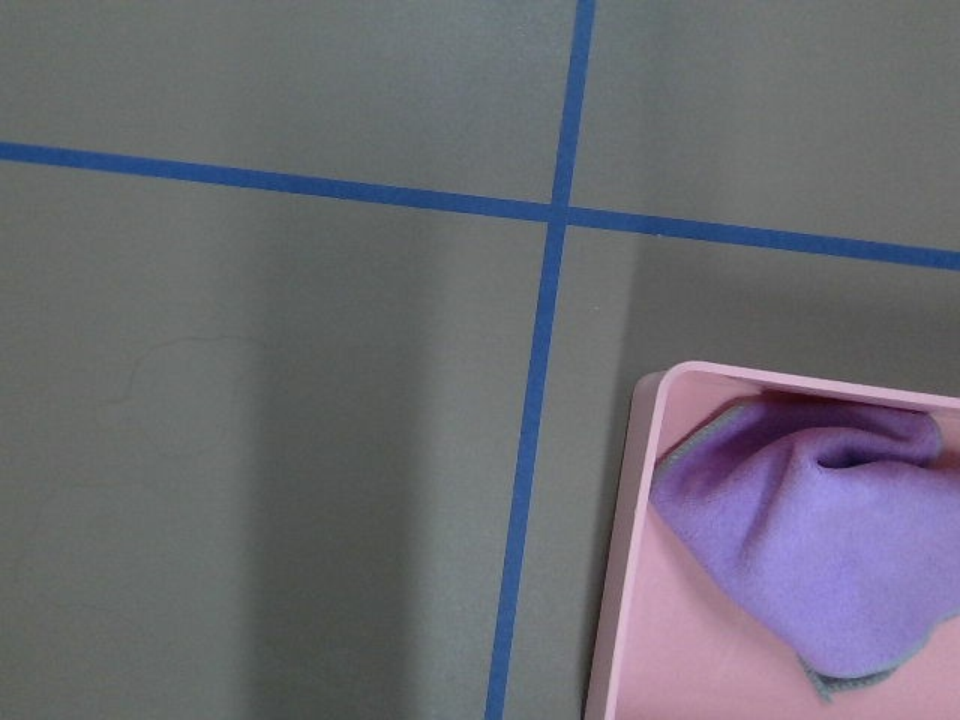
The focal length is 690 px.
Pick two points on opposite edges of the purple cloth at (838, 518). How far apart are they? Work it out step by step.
Actual size ≈ 14.8 cm
Opposite edges: (743, 404), (932, 629)
Apparent size = sqrt((932 - 743)^2 + (629 - 404)^2) = 294 px
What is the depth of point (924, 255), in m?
0.376
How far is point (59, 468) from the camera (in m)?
0.398
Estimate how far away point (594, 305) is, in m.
0.384
